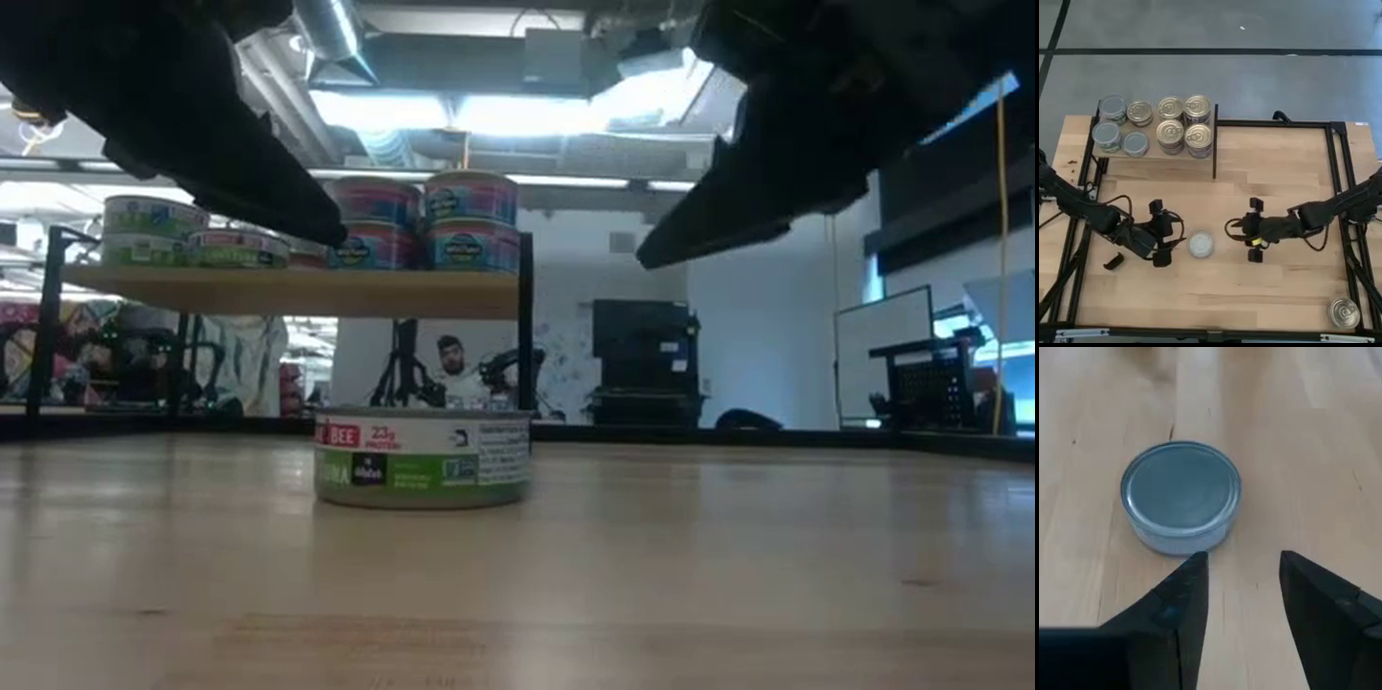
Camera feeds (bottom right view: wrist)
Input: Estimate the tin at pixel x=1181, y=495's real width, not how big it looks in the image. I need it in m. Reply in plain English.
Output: About 0.081 meters, judging by the image.
